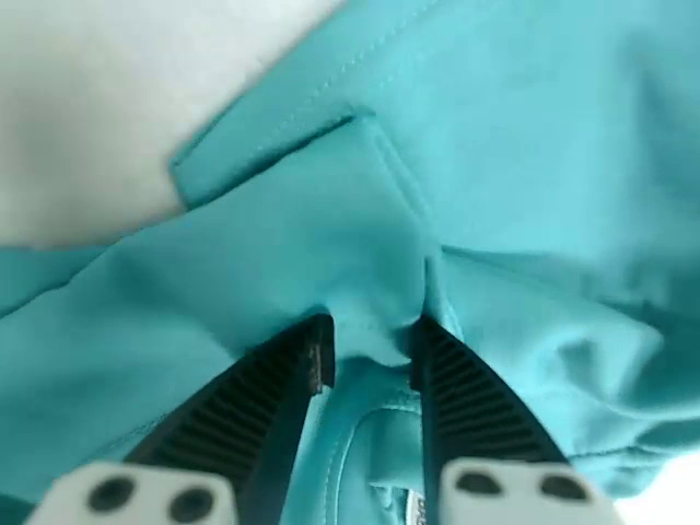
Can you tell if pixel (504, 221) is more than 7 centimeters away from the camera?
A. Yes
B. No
A. Yes
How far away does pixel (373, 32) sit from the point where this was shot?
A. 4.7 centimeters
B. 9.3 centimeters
B. 9.3 centimeters
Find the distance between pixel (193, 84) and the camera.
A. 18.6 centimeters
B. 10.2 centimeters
B. 10.2 centimeters
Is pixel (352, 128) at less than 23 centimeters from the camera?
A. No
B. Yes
B. Yes
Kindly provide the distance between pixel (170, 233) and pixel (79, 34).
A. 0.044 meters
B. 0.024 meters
A. 0.044 meters
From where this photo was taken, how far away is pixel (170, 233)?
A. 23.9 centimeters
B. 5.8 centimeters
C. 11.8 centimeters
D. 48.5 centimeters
C. 11.8 centimeters
